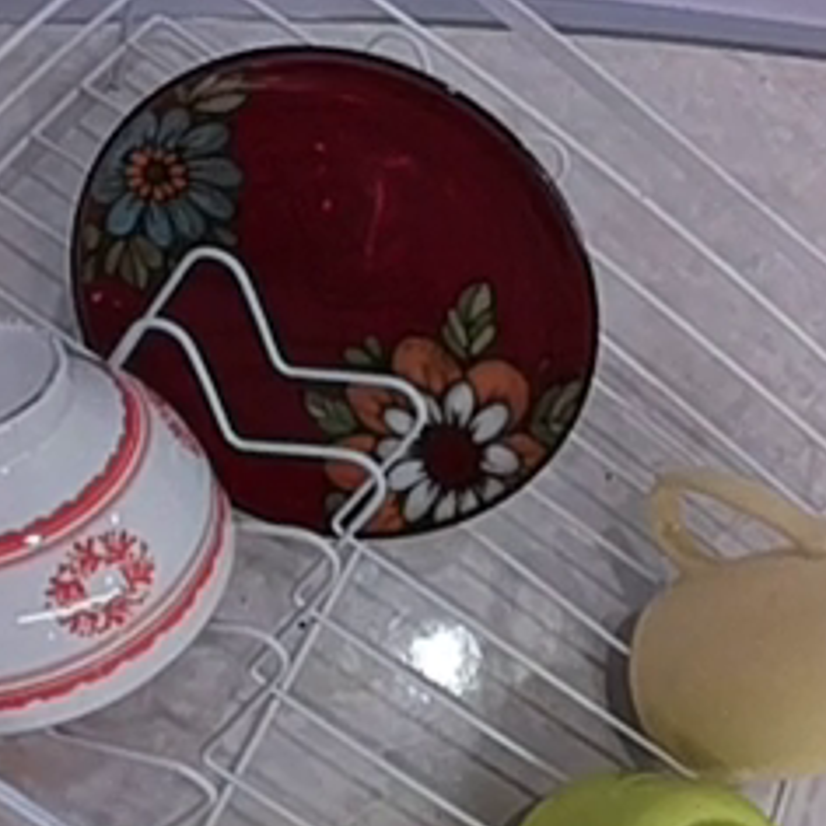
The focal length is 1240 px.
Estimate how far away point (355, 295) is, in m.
0.345
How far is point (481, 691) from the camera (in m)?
0.430
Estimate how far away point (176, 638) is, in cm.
28.1
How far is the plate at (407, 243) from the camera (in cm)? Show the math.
Real span ≈ 15.4 cm
Edges: (126, 119), (573, 421)
Span in the image = √((573 − 126)² + (421 − 119)²) = 539 px
Depth = focal length × real span ÷ span in the image = 1240 × 15.4 ÷ 539 = 35.4 cm
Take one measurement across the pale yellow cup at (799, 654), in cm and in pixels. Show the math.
Real span ≈ 8.6 cm
Edges: (784, 776), (818, 516)
Span in the image = √((818 − 784)² + (776 − 516)²) = 262 px
